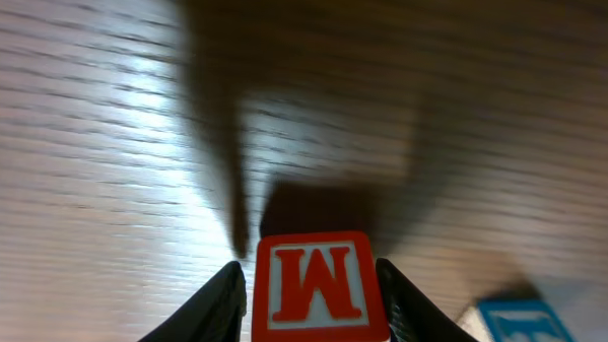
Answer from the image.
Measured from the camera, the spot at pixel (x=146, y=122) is 67 millimeters away.
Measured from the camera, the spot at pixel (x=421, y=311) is 64 millimeters away.
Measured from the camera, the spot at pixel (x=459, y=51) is 61 millimeters away.
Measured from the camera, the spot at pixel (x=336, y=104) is 66 millimeters away.
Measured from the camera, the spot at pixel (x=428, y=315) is 63 millimeters away.
